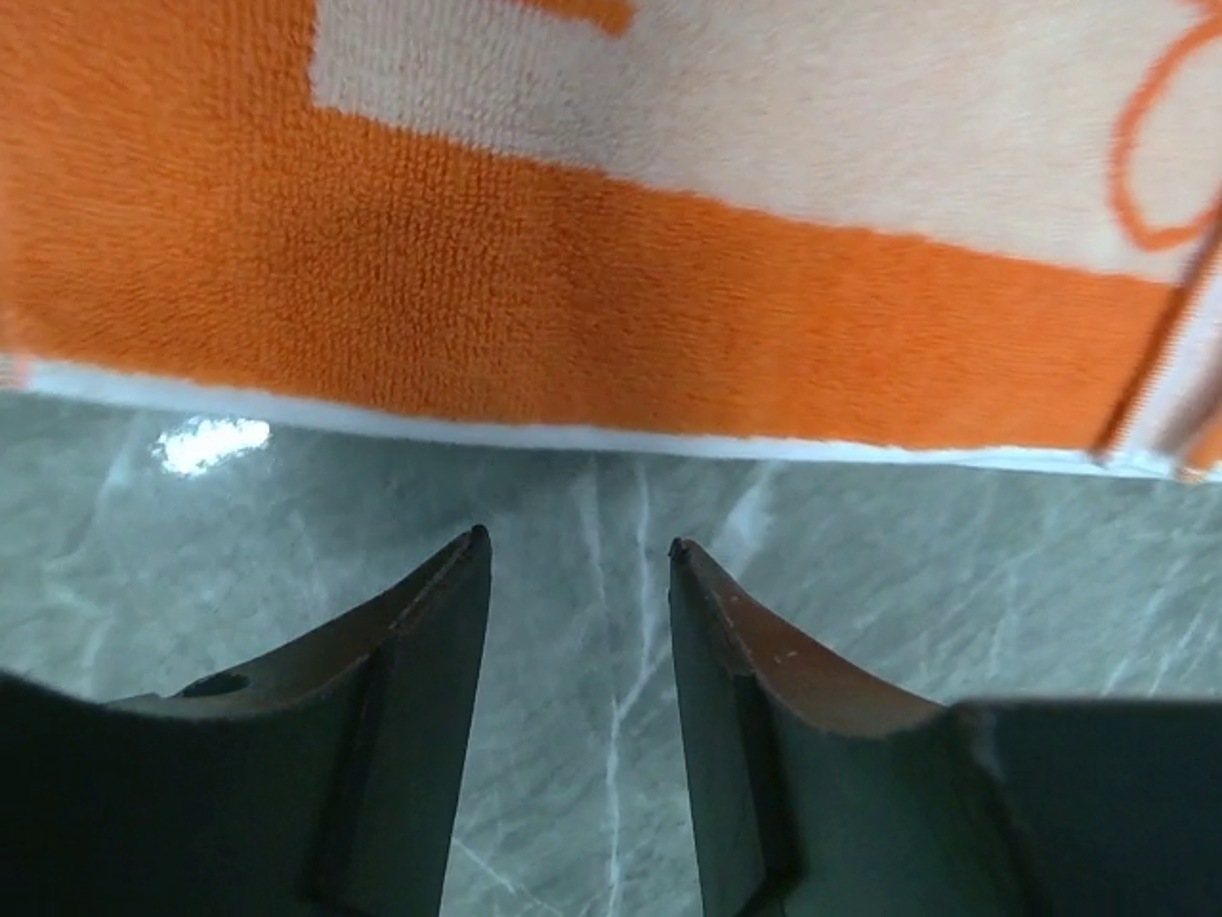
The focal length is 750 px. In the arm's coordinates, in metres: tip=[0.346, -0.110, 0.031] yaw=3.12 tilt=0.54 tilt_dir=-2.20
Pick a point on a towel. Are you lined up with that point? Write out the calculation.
Towel: pixel (863, 230)
Where the gripper would land: (555, 508)
Error right in the picture ≈ 0.060 m
Error up in the picture ≈ 0.059 m
Picture right, in the arm's axes = (cos(yaw), sin(yaw)) = (cos(3.12), sin(3.12)) = (-1.000, 0.022)
Picture up, in the arm's axes = (-sin(yaw), cos(yaw)) = (-0.022, -1.000)
Move = error right × picture right + error up × picture up = 0.060 × (-1.000, 0.022) + 0.059 × (-0.022, -1.000) = (-0.061, -0.058) m
Target = tip + move = (0.346, -0.110) + (-0.061, -0.058) = (0.285, -0.168) m
Length of the move = √((-0.061)² + (-0.058)²) = 0.084 m
Lined up (within 0.02 m)? 0.084 ≥ 0.02, so no
